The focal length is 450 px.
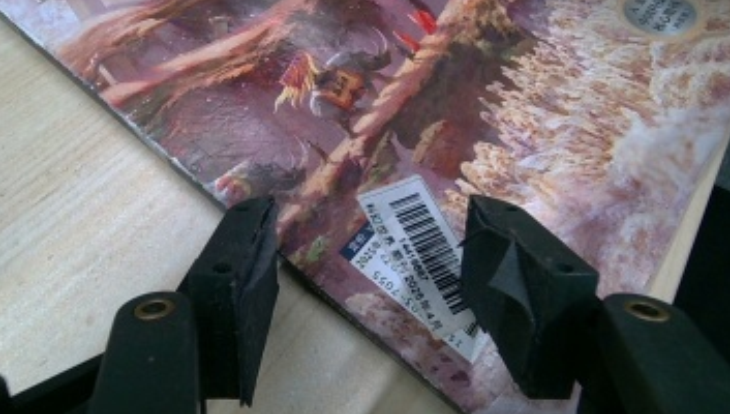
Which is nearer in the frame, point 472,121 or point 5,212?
point 5,212

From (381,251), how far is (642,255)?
75mm

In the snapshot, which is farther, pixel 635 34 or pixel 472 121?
pixel 635 34

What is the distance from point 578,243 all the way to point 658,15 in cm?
10.3

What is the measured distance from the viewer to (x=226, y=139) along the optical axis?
12.0 cm

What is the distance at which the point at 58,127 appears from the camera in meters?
0.118

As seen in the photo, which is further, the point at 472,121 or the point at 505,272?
the point at 472,121

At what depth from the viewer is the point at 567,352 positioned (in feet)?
0.238

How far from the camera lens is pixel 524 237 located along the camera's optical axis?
0.263 feet

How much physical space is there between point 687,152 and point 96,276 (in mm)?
176

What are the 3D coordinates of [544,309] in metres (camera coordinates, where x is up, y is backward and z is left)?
(-0.016, -0.071, -0.028)

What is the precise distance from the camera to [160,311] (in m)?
0.064

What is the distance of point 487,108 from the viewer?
0.139 m

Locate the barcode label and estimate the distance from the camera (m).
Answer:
(420, 259), 0.116 m

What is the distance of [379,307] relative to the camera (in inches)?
4.28

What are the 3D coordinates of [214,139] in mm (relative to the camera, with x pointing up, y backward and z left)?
(18, -120, 41)

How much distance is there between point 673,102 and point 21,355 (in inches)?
7.73

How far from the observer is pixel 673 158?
14.9 centimetres
